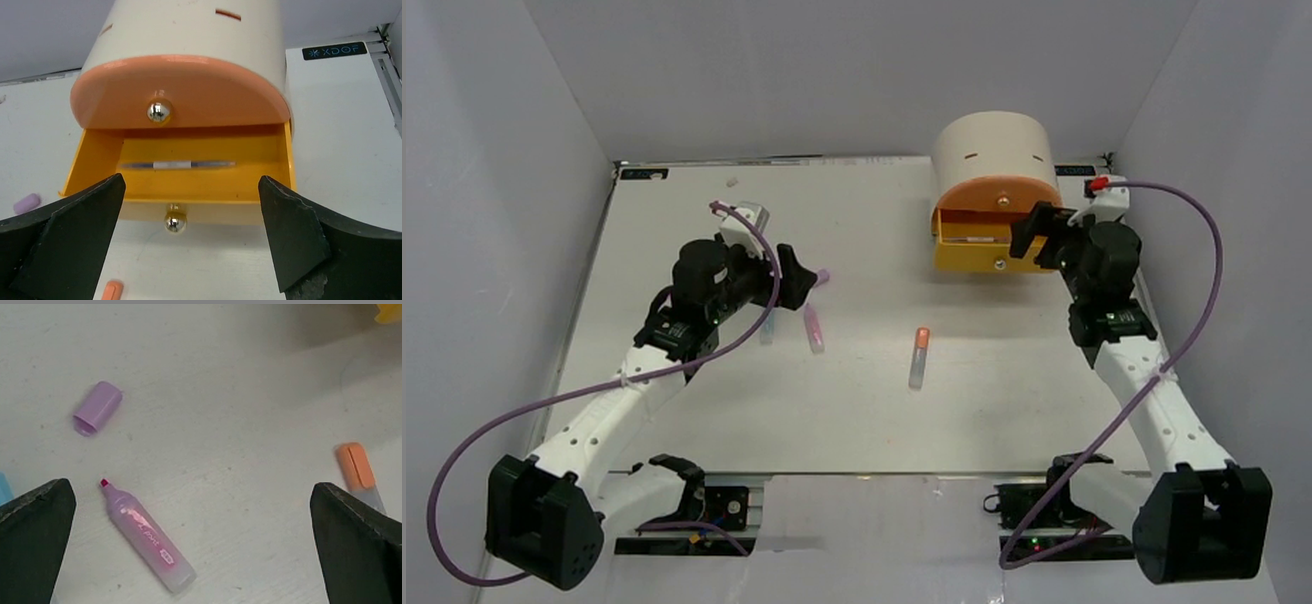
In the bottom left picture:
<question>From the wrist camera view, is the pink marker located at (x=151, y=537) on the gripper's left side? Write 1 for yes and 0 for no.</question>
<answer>1</answer>
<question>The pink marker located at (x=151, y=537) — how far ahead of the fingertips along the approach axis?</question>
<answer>0.070 m.</answer>
